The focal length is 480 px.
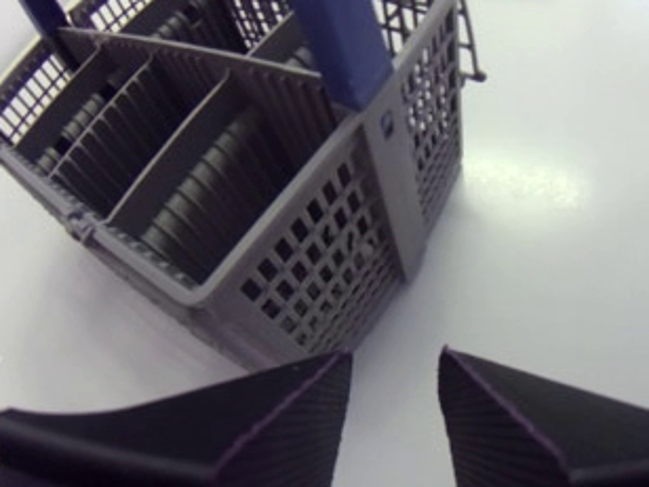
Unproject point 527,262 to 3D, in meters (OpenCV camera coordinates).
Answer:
(0.096, 0.009, 0.213)

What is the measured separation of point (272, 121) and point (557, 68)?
20.0 centimetres

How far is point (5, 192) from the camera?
0.37 metres

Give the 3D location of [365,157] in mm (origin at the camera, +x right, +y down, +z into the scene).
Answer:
(12, -26, 141)

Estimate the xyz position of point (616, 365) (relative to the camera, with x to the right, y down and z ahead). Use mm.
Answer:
(127, 55, 178)

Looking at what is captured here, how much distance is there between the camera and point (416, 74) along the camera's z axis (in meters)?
0.15

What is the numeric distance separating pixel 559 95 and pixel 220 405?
0.27 metres

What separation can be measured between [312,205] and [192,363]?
0.455 ft

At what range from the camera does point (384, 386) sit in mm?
205

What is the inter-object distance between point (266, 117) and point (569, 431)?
15.7 cm

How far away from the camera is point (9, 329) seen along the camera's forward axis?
0.29 metres

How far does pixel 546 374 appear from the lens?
0.19 meters

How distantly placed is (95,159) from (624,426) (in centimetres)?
22.2

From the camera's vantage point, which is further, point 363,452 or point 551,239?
point 551,239

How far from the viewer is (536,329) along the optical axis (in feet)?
0.65

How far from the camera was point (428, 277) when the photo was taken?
0.22 metres

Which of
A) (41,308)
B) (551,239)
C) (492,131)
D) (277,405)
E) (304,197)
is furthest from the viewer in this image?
(41,308)

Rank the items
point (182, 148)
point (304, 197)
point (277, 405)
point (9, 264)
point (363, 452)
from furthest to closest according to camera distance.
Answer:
point (9, 264)
point (363, 452)
point (182, 148)
point (304, 197)
point (277, 405)

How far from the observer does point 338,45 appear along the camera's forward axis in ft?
0.36

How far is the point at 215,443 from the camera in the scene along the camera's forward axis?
0.05 meters

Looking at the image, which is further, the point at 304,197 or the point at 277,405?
the point at 304,197

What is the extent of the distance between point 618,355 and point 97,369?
0.901 ft

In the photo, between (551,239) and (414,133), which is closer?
(414,133)
